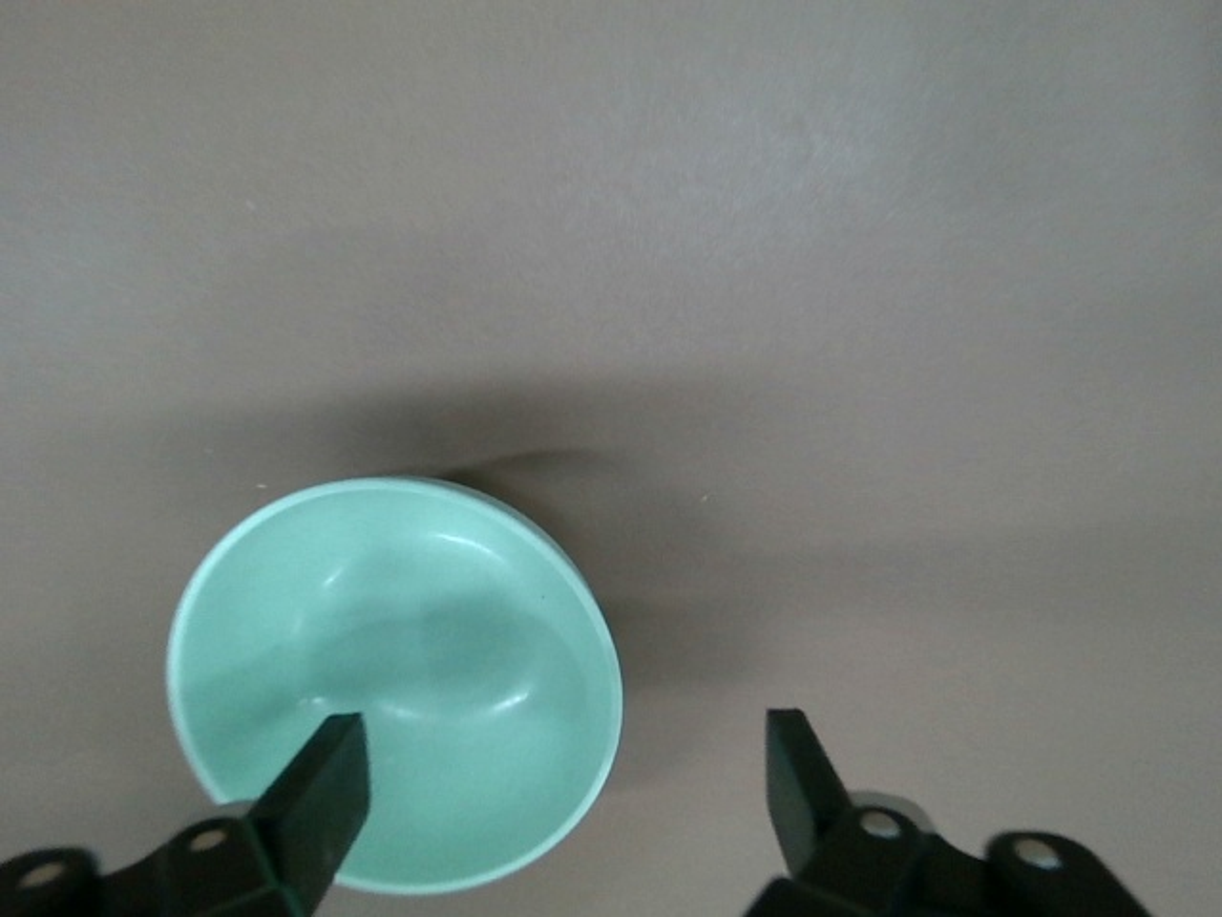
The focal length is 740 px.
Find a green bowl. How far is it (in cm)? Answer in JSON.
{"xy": [409, 602], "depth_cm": 25.8}
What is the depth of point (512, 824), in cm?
23.8
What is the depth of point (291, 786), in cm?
12.1
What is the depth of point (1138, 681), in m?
0.264
